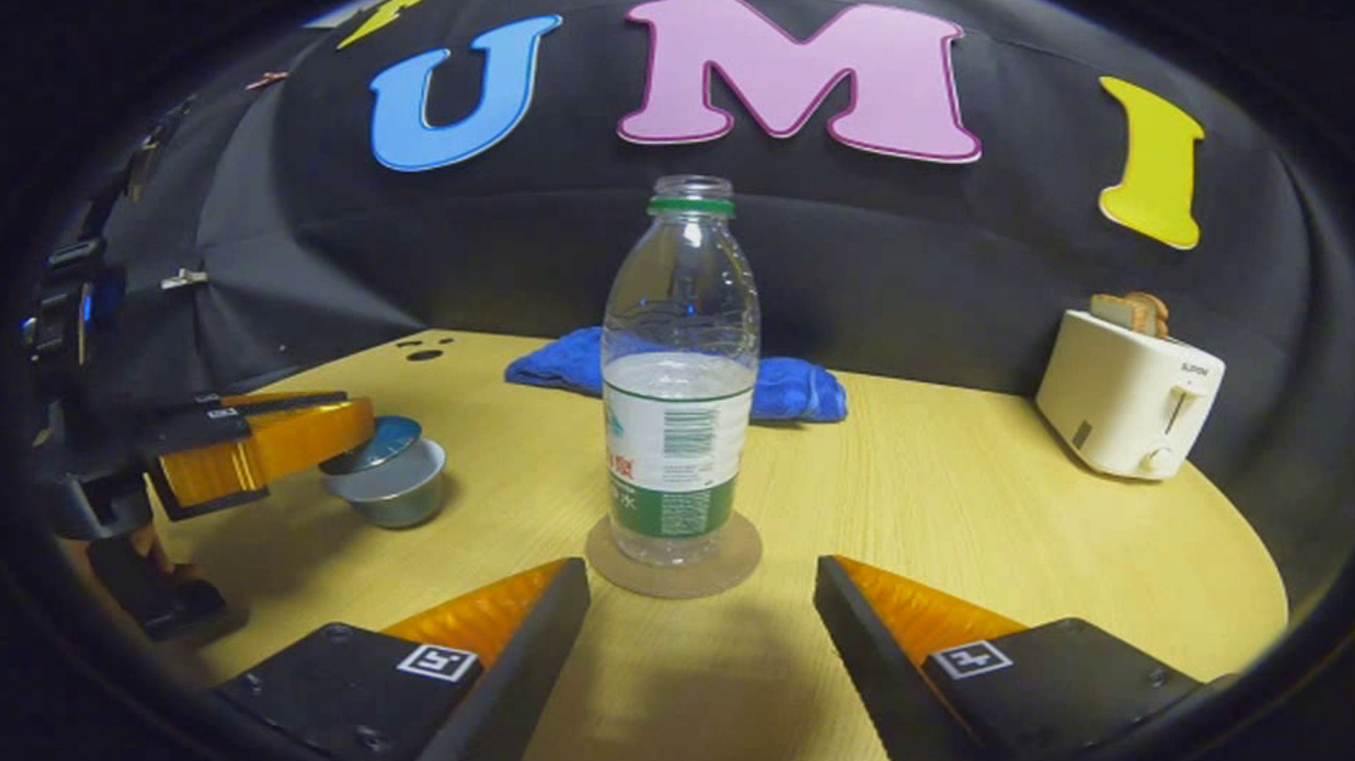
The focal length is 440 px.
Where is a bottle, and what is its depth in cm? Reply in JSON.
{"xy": [681, 318], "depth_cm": 15.5}
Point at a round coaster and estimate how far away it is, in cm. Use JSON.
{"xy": [694, 580], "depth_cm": 21.2}
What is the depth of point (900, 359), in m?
0.504
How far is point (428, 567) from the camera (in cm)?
20.0
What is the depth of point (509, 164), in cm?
39.9
